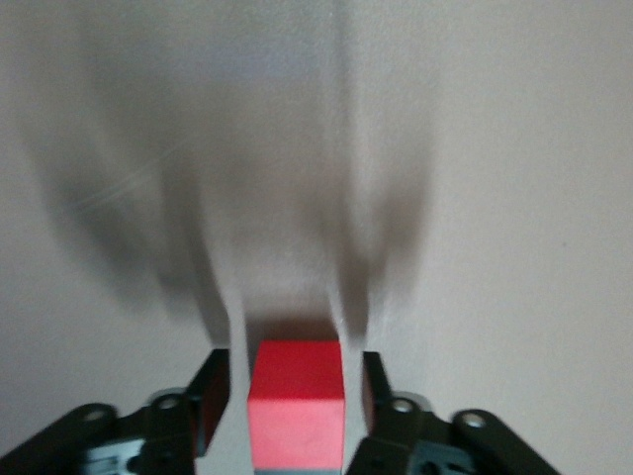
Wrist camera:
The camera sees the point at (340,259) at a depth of 156 millimetres.
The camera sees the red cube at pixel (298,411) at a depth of 128 millimetres.
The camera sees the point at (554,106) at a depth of 137 millimetres.
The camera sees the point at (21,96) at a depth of 131 millimetres.
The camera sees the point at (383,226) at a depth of 151 millimetres.
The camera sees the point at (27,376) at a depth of 172 millimetres.
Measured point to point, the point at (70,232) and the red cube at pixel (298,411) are 111 millimetres apart.
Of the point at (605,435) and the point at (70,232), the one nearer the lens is the point at (70,232).
